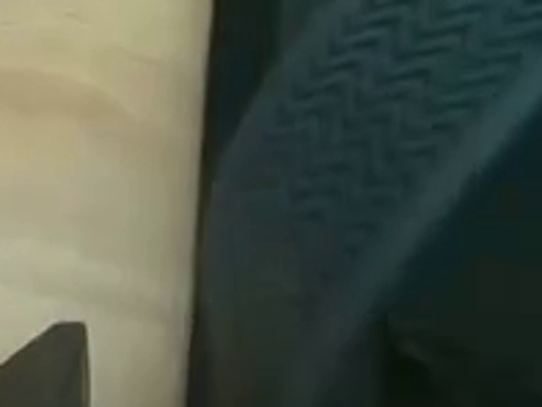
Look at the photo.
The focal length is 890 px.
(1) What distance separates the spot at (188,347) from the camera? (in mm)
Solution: 155mm.
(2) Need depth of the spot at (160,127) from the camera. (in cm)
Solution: 16.5cm.
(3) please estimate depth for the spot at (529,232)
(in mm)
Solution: 152mm.
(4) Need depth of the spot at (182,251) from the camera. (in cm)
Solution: 15.9cm.
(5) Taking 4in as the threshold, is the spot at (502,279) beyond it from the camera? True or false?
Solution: True.
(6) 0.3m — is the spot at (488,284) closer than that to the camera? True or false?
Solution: True.
